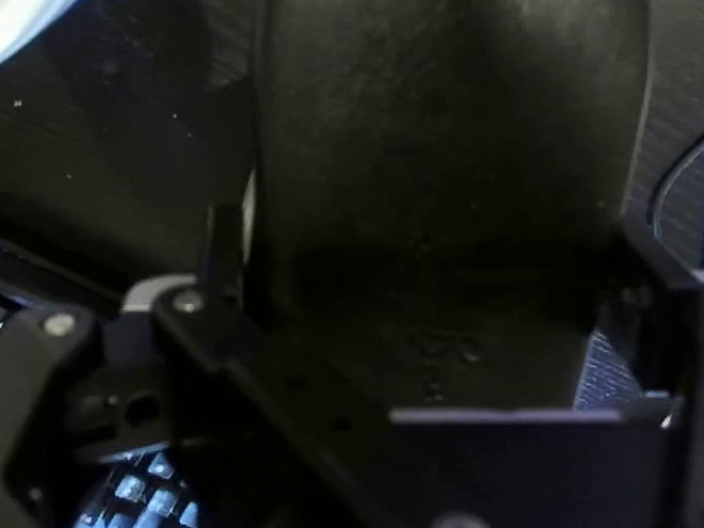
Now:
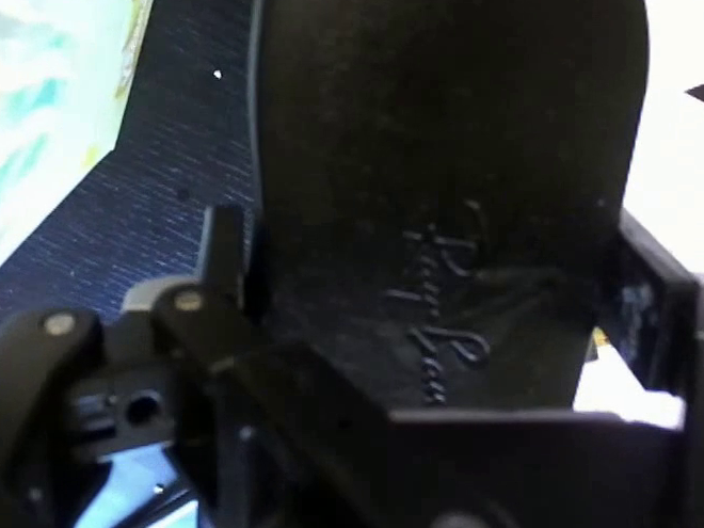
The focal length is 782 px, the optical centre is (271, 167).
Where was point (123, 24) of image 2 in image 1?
hidden
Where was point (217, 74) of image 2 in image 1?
hidden
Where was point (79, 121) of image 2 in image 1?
hidden
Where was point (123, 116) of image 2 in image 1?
hidden
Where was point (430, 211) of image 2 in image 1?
moved
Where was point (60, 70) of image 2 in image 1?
hidden
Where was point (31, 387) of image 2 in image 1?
on the gripper
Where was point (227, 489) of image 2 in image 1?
on the gripper
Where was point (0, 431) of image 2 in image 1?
on the gripper
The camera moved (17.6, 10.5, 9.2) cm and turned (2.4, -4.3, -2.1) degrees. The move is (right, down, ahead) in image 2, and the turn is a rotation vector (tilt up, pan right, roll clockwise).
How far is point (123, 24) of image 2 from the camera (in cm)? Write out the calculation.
In image 1: hidden, so can't triangulate
Depth ≈ 25.9 cm
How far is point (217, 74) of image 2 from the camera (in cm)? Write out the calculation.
In image 1: hidden, so can't triangulate
Depth ≈ 31.1 cm
